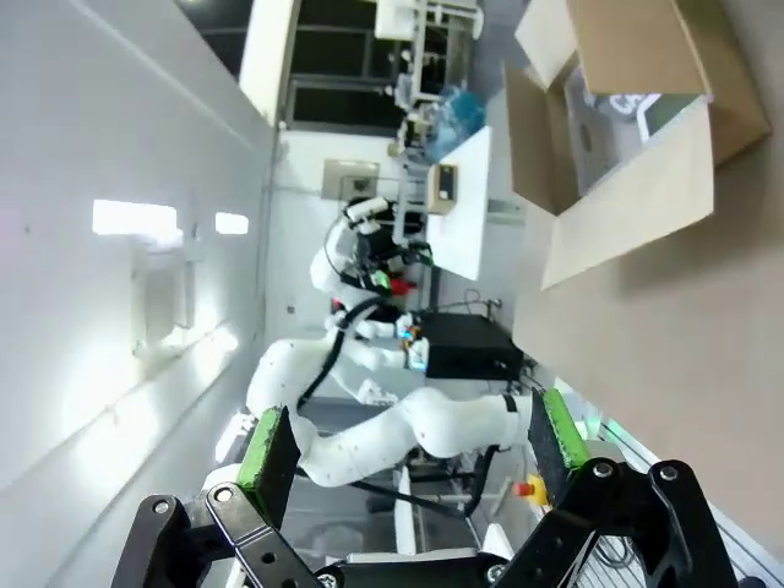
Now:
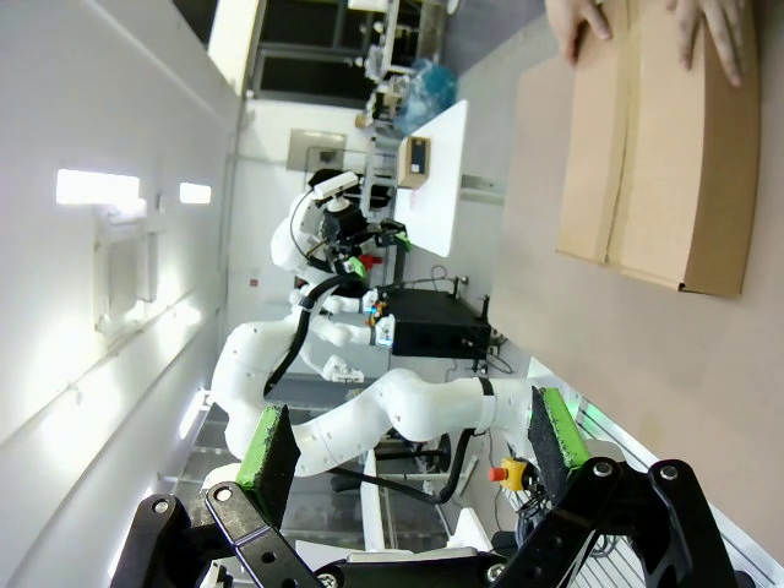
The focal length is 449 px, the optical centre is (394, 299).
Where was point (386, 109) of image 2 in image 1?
[417, 137]
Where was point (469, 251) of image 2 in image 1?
[499, 274]
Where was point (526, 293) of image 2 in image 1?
[546, 312]
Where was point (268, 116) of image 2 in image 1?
[302, 147]
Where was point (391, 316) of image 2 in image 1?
[424, 340]
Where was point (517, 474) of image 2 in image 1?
[542, 490]
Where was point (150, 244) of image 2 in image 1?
[187, 273]
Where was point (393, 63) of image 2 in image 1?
[422, 90]
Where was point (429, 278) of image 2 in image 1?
[462, 302]
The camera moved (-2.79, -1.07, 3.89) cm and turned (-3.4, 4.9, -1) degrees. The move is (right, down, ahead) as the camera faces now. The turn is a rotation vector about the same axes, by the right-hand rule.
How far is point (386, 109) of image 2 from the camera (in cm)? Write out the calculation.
Match in image 1: (417, 137)
Lens distortion: too large to triangulate
Depth ≈ 438.5 cm
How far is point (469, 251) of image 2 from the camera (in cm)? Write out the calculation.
Match in image 1: (499, 274)
Lens distortion: small
Corrected for the turn = (499, 274) rotated by (3.4, -4.9, 1) degrees = (460, 249)
Parallax in x = 460 - 469 = -9 px, too small to triangulate
Depth ≈ 337.4 cm
